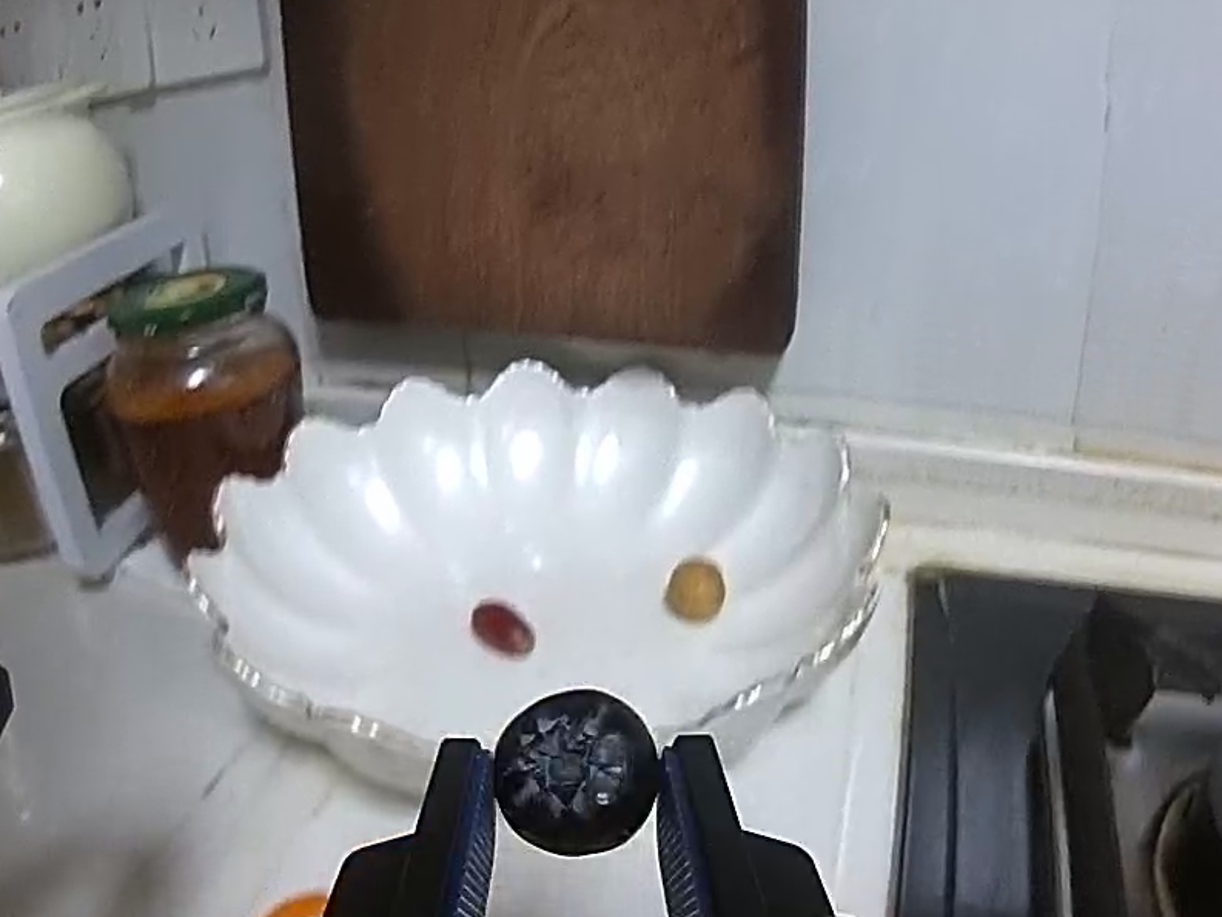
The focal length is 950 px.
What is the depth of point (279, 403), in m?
0.446
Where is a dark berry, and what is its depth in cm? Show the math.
Pixel: (578, 791)
Endpoints: (577, 691), (577, 857)
Size in the image = 857 - 691 = 166 px
Actual size ≈ 2.2 cm
Distance = focal length * actual size / size in the image = 950 * 2.2 / 166 = 12.6 cm
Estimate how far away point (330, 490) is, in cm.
45.7
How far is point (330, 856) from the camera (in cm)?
31.9
